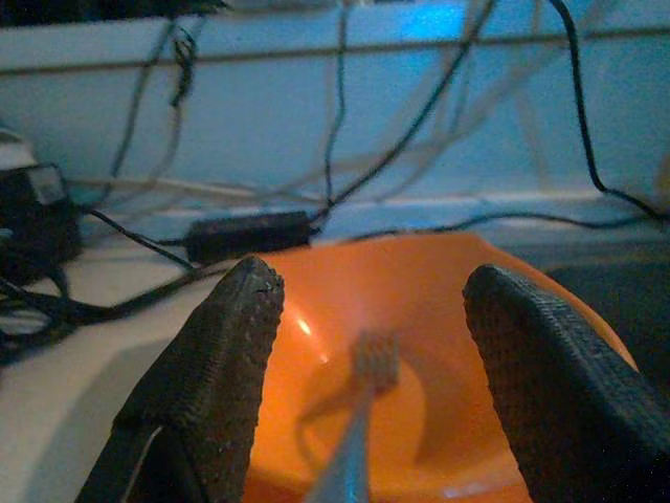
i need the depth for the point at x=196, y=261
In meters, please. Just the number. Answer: 0.429
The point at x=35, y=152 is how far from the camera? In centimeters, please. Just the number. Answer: 46.9
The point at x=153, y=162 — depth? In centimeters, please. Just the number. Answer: 46.8
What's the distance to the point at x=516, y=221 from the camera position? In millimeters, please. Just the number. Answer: 482
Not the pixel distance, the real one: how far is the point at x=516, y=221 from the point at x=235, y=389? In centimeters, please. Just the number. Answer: 47.1
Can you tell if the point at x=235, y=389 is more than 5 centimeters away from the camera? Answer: Yes
